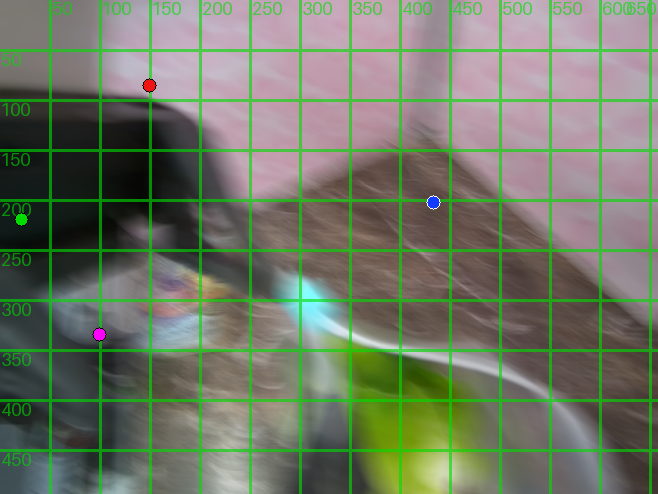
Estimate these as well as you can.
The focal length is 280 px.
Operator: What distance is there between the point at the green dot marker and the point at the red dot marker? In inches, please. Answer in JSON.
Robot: {"value_in": 18.2}
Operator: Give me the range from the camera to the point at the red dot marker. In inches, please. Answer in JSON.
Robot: {"value_in": 17.8}
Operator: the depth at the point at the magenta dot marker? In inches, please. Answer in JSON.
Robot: {"value_in": 18.1}
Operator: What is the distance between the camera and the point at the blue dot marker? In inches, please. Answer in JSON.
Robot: {"value_in": 21.5}
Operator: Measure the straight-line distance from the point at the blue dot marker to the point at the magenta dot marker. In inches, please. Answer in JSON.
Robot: {"value_in": 24.9}
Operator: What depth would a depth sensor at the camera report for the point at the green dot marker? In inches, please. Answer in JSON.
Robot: {"value_in": 3.9}
